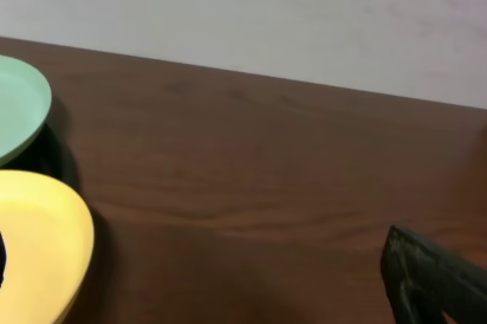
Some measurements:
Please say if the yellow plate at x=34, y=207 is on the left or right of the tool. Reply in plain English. Looks like left.
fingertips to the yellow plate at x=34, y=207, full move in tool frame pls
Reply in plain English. It's 104 mm to the left, 90 mm down and 136 mm forward in the gripper's frame.
